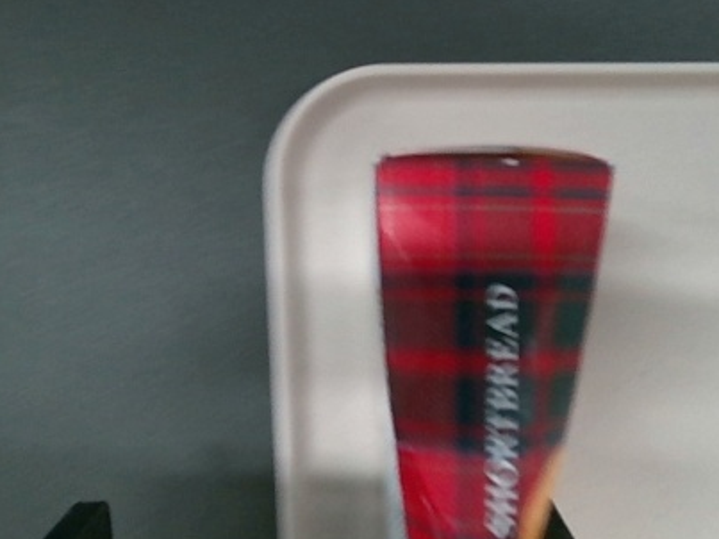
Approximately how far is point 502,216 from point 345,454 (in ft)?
0.406

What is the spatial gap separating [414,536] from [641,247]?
0.136m

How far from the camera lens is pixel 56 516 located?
0.215 meters

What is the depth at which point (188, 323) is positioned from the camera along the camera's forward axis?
21.4cm

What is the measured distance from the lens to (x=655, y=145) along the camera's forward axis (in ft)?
0.714

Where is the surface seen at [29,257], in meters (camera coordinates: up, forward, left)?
(0.003, 0.209, 0.100)

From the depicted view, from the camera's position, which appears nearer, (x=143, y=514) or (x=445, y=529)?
(x=445, y=529)

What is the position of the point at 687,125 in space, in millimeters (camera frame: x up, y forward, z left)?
(45, 218, -103)

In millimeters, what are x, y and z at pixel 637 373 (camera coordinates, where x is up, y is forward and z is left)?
(-34, 222, -90)

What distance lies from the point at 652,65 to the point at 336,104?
0.097 m

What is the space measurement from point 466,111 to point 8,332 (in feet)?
0.511

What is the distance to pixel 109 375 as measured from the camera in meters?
0.213

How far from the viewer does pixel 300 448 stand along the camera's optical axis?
0.708ft

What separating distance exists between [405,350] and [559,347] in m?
0.027

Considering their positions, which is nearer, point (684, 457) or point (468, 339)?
point (468, 339)

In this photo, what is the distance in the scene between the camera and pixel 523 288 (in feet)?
0.383

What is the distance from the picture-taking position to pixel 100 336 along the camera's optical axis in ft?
0.696

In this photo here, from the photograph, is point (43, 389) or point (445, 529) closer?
point (445, 529)

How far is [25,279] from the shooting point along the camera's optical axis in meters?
0.210

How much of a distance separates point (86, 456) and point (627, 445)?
17.2 centimetres

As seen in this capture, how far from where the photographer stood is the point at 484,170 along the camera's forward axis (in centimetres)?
11.8
